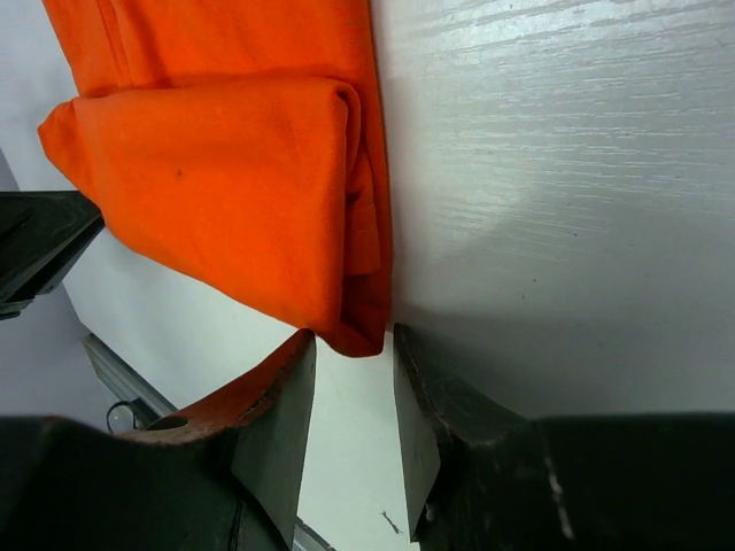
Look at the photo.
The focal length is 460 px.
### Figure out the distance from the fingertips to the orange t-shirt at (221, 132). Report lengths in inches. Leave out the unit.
3.0

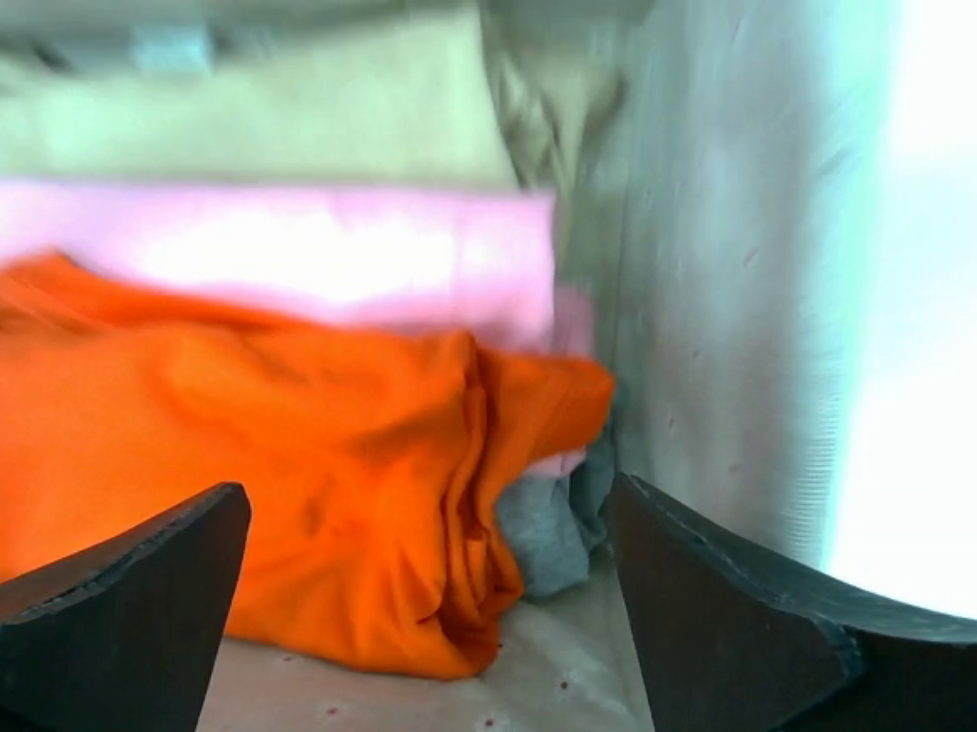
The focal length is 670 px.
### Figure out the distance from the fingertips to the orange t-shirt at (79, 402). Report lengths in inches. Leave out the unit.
4.9

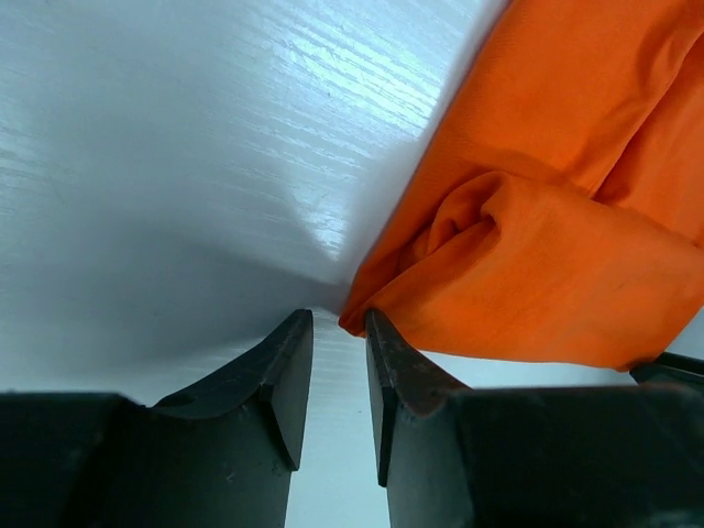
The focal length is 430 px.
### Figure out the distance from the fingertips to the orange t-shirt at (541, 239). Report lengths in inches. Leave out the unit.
3.2

